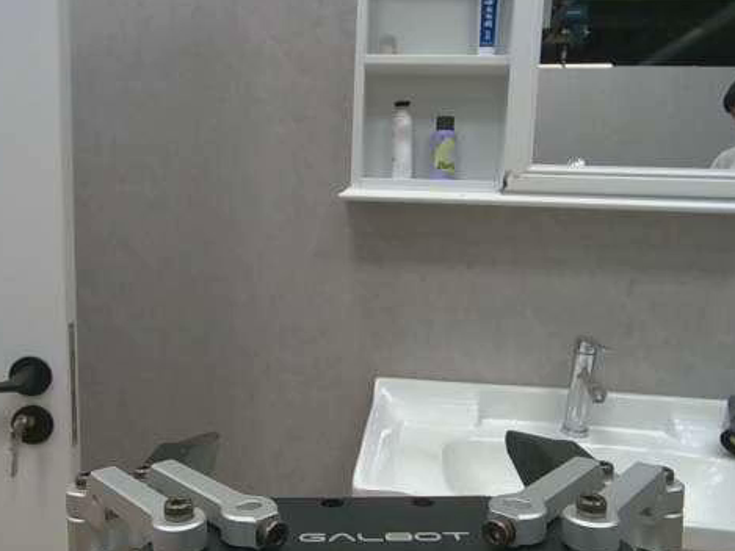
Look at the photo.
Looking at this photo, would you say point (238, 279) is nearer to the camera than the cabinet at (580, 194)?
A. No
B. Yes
A.
